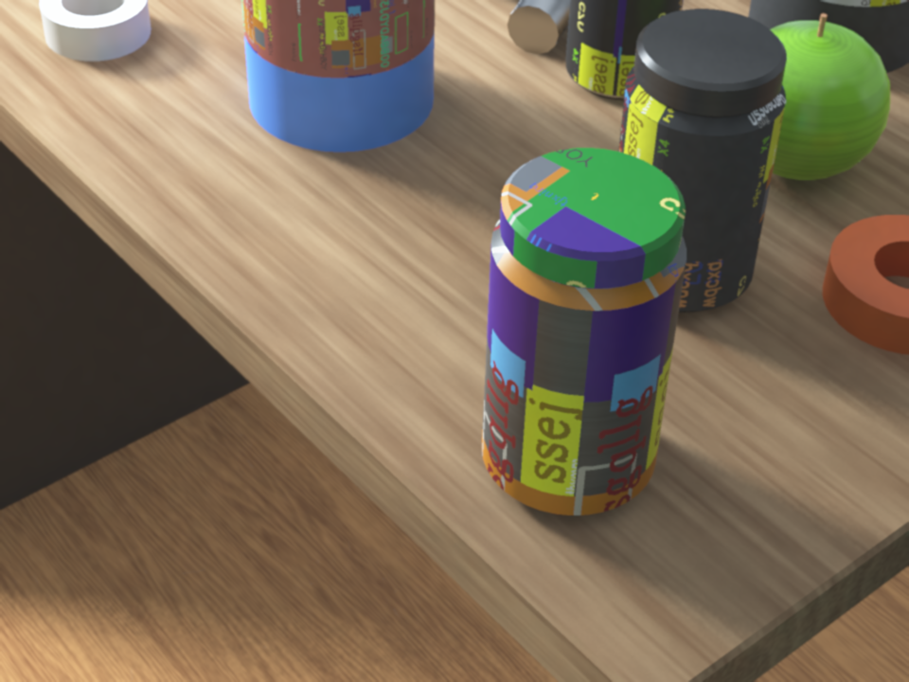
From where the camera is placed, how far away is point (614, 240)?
1.669 ft

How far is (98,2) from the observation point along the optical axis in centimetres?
82.6

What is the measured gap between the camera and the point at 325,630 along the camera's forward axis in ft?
5.38

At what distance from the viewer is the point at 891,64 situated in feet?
2.64

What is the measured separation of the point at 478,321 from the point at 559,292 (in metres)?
0.15

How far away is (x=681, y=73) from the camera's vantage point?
0.60 m

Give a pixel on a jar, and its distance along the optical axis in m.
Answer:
[709,136], 0.605 m

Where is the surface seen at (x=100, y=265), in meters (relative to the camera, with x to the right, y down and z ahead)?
(-0.358, -0.076, 1.652)

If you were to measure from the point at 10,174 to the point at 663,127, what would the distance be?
1.03 meters

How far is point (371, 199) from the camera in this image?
72.3 cm

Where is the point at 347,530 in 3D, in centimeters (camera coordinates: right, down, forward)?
(-11.5, 20.2, 173.9)

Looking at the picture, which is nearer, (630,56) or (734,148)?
(734,148)

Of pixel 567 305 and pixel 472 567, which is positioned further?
pixel 472 567

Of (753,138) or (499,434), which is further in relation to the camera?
(753,138)

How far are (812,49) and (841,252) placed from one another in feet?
0.30

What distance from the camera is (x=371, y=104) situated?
0.73 meters

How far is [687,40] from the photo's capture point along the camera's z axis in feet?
2.02

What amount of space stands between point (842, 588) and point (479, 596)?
0.13 metres
